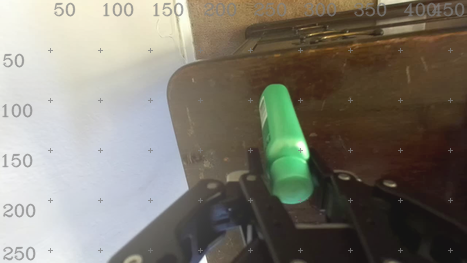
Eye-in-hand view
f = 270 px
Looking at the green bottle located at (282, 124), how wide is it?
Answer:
~0.025 m
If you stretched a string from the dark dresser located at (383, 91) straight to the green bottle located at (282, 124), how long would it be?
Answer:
~0.096 m
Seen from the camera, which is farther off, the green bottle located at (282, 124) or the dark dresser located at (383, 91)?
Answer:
the dark dresser
